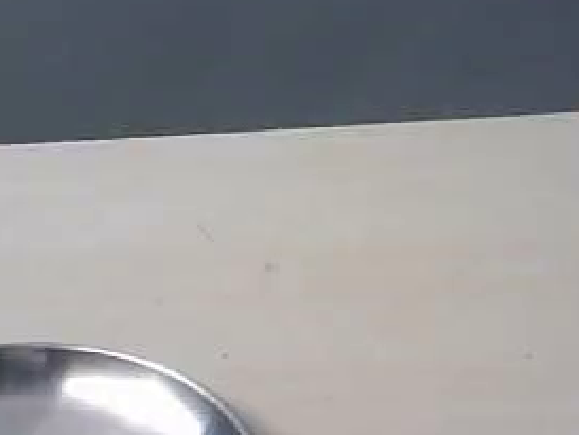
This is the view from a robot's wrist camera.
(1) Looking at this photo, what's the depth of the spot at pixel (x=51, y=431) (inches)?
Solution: 16.8 in
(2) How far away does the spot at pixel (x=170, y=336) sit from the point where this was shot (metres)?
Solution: 0.484 m
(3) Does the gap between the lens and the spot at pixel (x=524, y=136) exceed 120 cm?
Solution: No
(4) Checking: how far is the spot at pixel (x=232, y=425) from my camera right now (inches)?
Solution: 15.6 in
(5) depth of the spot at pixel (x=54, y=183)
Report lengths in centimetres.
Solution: 63.9 cm
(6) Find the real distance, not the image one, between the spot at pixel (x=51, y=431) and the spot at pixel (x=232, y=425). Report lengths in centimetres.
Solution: 8.0 cm
